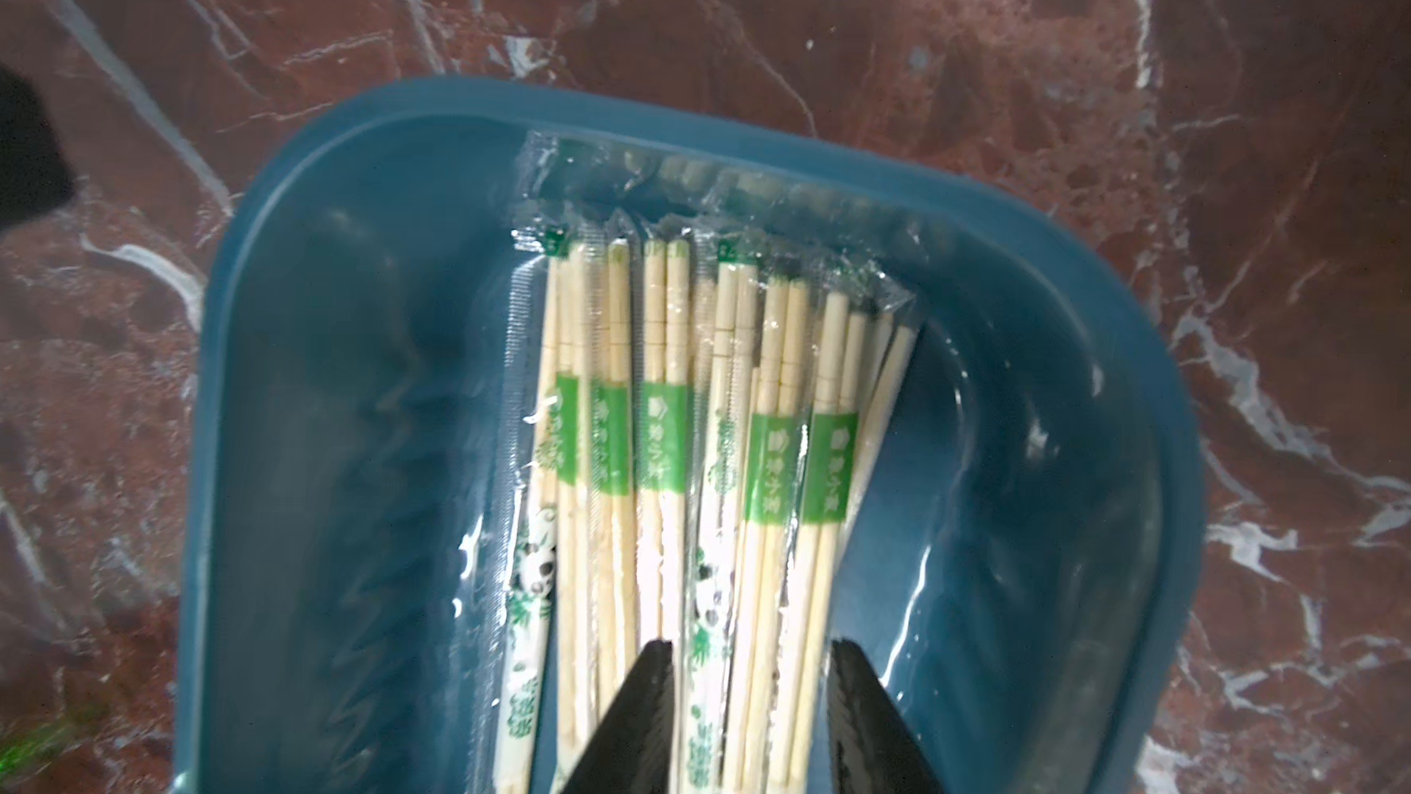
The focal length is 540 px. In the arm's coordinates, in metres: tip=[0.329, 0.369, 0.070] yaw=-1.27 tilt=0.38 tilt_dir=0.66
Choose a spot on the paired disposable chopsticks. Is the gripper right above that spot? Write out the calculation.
Paired disposable chopsticks: at (652, 446)
Spot straight below the gripper: (777, 543)
Gap right in the picture: about -0.033 m
Gap up in the picture: about 0.023 m
Picture right, in the arm's axes = (cos(yaw), sin(yaw)) = (cos(-1.27), sin(-1.27)) = (0.296, -0.955)
Picture up, in the arm's axes = (-sin(yaw), cos(yaw)) = (0.955, 0.296)
Move = gap right * picture right + gap up * picture up = -0.033 * (0.296, -0.955) + 0.023 * (0.955, 0.296) = (0.012, 0.038) m
New position = tip + move = (0.329, 0.369) + (0.012, 0.038) = (0.341, 0.407) m
Length of the move = sqrt(0.012^2 + 0.038^2) = 0.040 m
Lined up (within 0.02 m)? 0.040 >= 0.02, so no
